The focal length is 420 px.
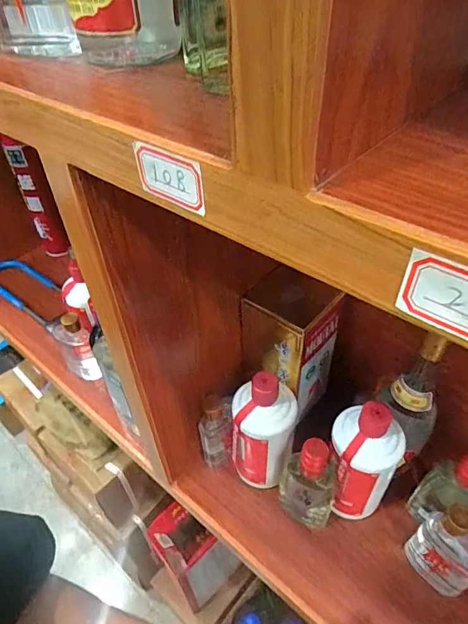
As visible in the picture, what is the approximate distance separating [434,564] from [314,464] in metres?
0.175

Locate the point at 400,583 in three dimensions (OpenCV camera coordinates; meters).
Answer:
(0.189, 0.308, 0.473)

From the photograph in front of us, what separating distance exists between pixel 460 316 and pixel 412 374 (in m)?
0.364

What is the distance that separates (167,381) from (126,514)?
0.718 m

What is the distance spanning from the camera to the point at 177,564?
3.128 ft

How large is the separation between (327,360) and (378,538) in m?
0.226

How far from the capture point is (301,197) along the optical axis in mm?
147

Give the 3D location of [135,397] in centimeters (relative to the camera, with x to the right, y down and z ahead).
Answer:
(-12.6, 10.9, 52.9)

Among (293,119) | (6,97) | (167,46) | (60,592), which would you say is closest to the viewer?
(293,119)

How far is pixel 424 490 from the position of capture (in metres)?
0.486

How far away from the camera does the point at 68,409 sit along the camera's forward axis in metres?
0.929

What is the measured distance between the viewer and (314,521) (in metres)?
0.515

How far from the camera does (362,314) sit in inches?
21.38

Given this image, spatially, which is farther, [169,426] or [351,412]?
[169,426]

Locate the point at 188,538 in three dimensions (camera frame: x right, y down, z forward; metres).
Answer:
(-0.123, 0.617, 1.133)

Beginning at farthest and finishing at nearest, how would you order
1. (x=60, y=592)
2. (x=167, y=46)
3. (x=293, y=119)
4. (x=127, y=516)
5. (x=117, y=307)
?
(x=127, y=516)
(x=117, y=307)
(x=60, y=592)
(x=167, y=46)
(x=293, y=119)

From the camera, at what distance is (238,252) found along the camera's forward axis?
1.466 feet

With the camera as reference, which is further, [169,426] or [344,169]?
[169,426]

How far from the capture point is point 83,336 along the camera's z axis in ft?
2.084

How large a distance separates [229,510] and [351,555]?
0.155m

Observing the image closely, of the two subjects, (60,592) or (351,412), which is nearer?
(60,592)

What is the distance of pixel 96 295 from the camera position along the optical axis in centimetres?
42.0

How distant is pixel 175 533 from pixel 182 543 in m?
0.032
